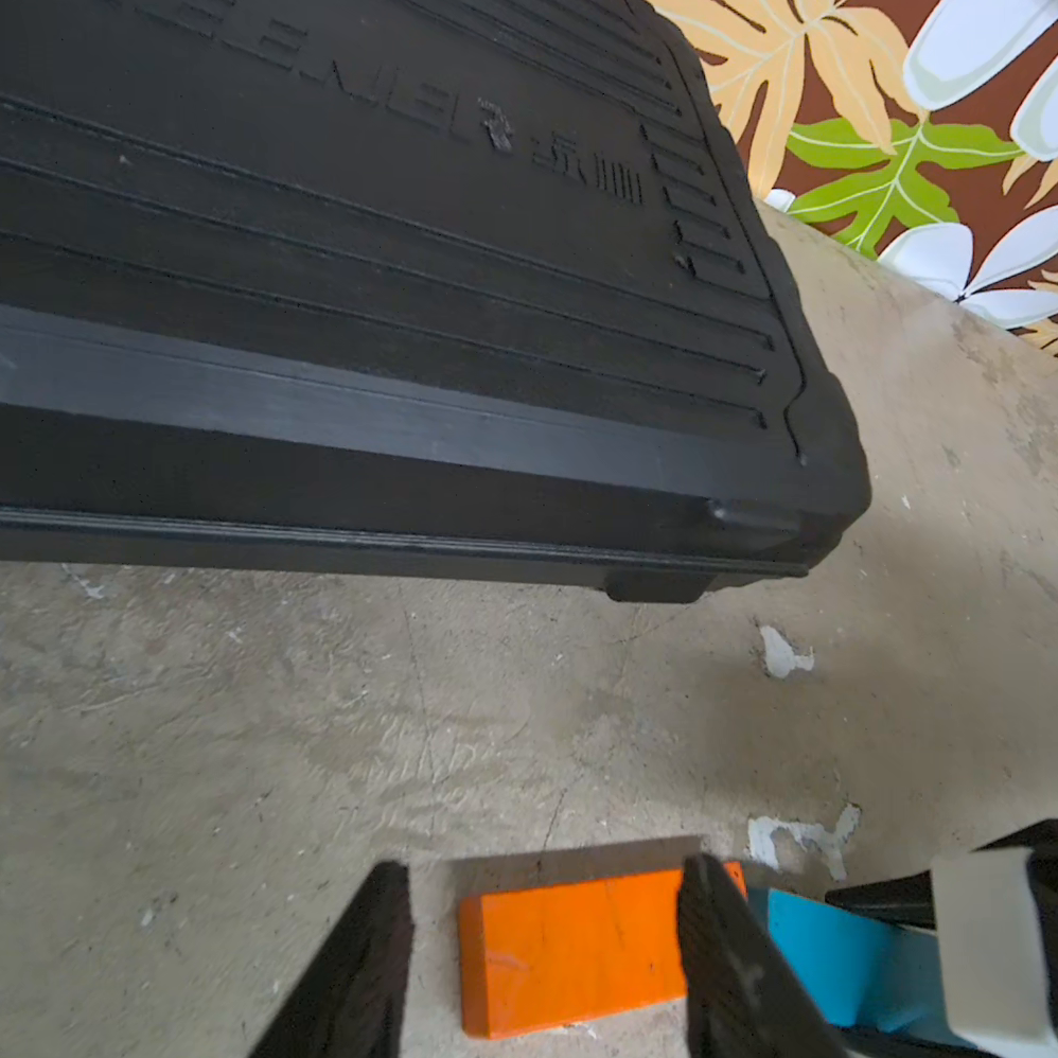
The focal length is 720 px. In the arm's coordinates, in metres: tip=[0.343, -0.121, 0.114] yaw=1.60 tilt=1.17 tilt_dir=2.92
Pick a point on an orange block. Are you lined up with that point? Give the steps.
Orange block: at (572, 954)
Spot straight below the gripper: (339, 969)
Offset right in the image: about 0.055 m
Offset up in the image: about 0.004 m
Image right, in the arm's axes = (cos(yaw), sin(yaw)) = (cos(1.60), sin(1.60)) = (-0.029, 1.000)
Image up, in the arm's axes = (-sin(yaw), cos(yaw)) = (-1.000, -0.029)
Move = offset right * image right + offset up * image up = 0.055 * (-0.029, 1.000) + 0.004 * (-1.000, -0.029) = (-0.006, 0.055) m
New position = tip + move = (0.343, -0.121) + (-0.006, 0.055) = (0.337, -0.066) m
Distance to move = sqrt((-0.006)^2 + 0.055^2) = 0.055 m
Lined up (within 0.02 m)? 0.055 >= 0.02, so no
